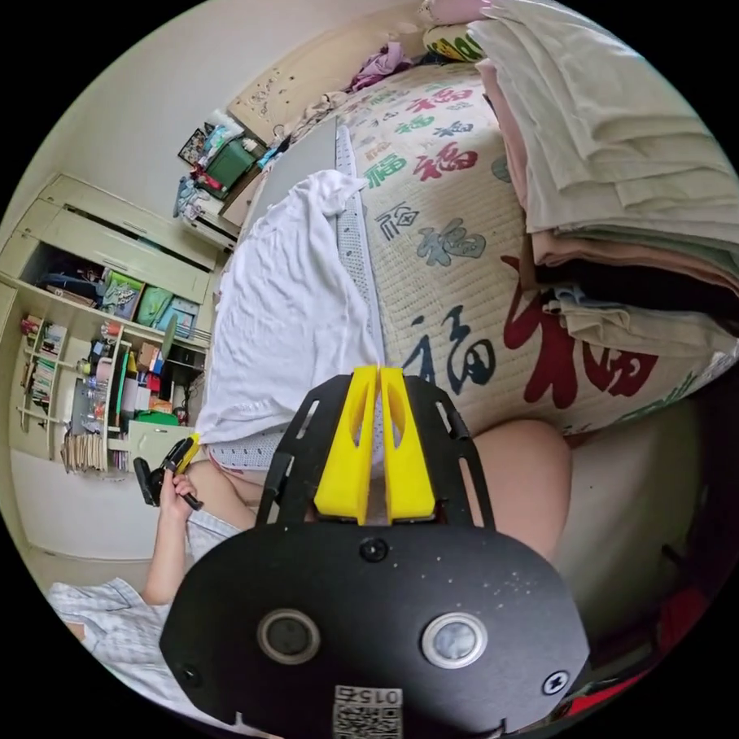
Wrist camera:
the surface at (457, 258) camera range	0.300 metres
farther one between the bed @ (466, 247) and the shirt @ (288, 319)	The shirt
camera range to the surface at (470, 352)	0.265 metres
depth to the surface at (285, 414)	0.390 metres
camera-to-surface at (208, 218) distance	1.693 metres
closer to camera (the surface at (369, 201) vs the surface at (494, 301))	The surface at (494, 301)
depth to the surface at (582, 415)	0.203 metres
